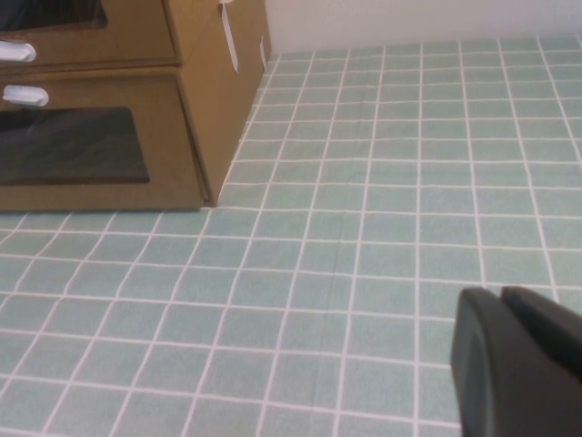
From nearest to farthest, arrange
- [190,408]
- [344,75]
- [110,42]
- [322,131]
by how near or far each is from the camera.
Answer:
[190,408] < [110,42] < [322,131] < [344,75]

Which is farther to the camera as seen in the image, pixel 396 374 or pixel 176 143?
pixel 176 143

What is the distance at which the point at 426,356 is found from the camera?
1.244 ft

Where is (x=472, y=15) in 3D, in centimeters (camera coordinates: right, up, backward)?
(25.1, 28.5, -73.3)

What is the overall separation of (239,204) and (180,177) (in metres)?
0.064

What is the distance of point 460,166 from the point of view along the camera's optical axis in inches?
21.42

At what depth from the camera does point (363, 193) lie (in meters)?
0.530

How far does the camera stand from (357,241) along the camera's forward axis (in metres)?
0.477

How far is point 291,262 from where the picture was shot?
467mm

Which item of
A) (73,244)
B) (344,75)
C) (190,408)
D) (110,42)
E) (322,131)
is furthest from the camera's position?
(344,75)

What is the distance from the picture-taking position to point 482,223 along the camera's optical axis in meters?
0.477

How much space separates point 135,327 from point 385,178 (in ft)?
0.903

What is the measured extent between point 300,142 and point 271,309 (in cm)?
24.7

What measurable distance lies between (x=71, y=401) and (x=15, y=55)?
0.901 ft

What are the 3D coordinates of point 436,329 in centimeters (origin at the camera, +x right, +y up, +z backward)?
(11.0, -7.1, -39.6)

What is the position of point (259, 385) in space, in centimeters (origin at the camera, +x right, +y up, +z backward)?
(-1.6, -10.6, -37.7)

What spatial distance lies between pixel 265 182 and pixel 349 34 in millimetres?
323

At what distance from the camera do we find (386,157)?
572 mm

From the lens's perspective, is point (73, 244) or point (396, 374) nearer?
point (396, 374)

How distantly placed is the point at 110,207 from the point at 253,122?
0.208m

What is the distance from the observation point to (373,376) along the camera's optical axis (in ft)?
1.220

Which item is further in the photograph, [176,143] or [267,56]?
[267,56]

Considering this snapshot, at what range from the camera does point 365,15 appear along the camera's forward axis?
0.749m
